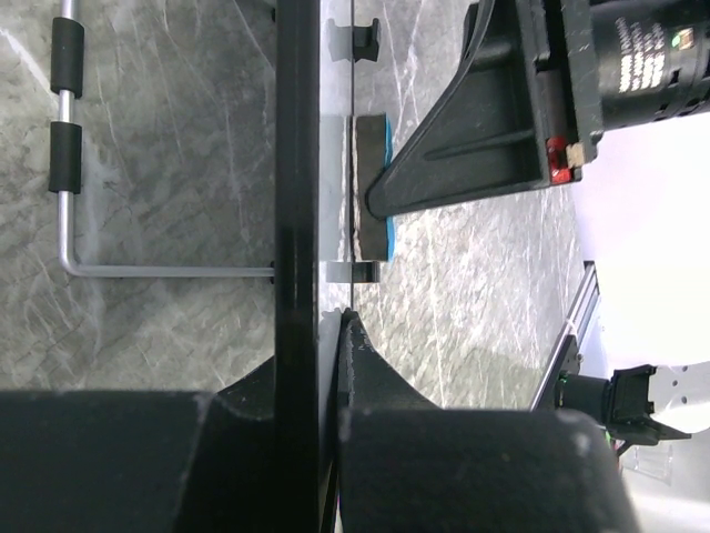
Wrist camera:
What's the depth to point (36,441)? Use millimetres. Estimated at 32 mm.
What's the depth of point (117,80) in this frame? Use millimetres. Depth: 183 mm.
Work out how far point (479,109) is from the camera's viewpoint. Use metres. 0.192 m.
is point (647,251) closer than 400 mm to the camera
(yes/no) No.
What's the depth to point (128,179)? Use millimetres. I'd say 186 mm.
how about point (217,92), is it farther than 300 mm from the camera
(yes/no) No.
